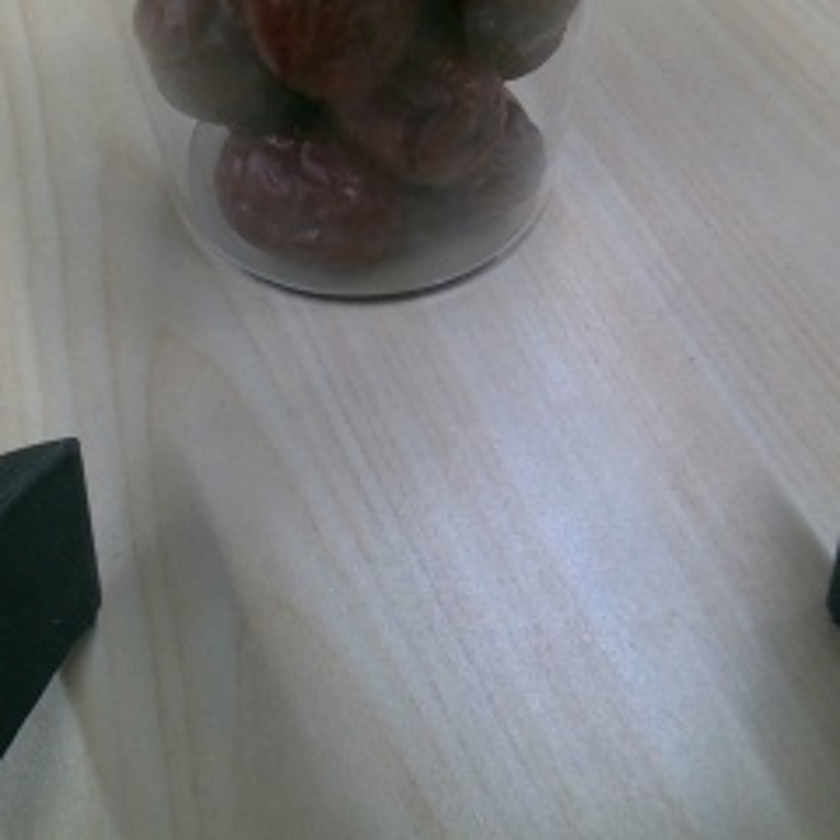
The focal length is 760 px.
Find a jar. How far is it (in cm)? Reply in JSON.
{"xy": [355, 117], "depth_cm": 9.3}
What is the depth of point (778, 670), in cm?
9.2
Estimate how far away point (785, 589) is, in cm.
9.7
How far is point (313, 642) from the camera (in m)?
0.09
